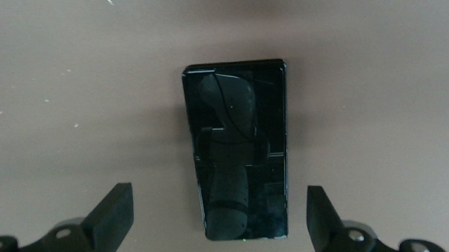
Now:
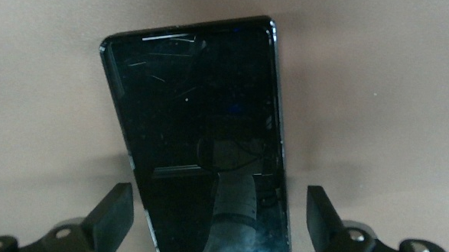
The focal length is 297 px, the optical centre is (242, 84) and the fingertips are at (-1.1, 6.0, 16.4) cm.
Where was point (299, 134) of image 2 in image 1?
[295, 125]
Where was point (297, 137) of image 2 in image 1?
[292, 125]
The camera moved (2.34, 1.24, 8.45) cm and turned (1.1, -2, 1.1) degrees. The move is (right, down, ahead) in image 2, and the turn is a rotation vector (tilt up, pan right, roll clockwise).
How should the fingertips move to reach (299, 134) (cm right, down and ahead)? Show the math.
In image 1: (295, 125)
Lens distortion: small
Corrected for the turn = (295, 125) rotated by (-1.1, 2, -1.1) degrees = (307, 130)
Parallax in x = 307 − 299 = 8 px, too small to triangulate
Depth ≈ 14.6 cm
Right of the camera = (x − centre x) × depth ÷ focal length = (299 − 242) × 14.6 ÷ 297 = 2.8 cm
Down from the camera = (y − centre y) × depth ÷ focal length = (134 − 84) × 14.6 ÷ 297 = 2.5 cm
Offset = (right, down, depth) − fingertips = (2.8, 2.5, 14.6) − (-1.1, 6.0, 16.4) = (3.9, -3.5, -1.8) cm
Between the fingers? no
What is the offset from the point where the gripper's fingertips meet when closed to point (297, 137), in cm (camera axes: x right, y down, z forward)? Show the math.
In image 1: (292, 125)
Lens distortion: small
Corrected for the turn = (292, 125) rotated by (-1.1, 2, -1.1) degrees = (304, 130)
Parallax in x = 304 − 297 = 7 px, too small to triangulate
Depth ≈ 14.6 cm
Right of the camera = (x − centre x) × depth ÷ focal length = (297 − 242) × 14.6 ÷ 297 = 2.7 cm
Down from the camera = (y − centre y) × depth ÷ focal length = (137 − 84) × 14.6 ÷ 297 = 2.6 cm
Offset = (right, down, depth) − fingertips = (2.7, 2.6, 14.6) − (-1.1, 6.0, 16.4) = (3.8, -3.4, -1.8) cm
Between the fingers? no
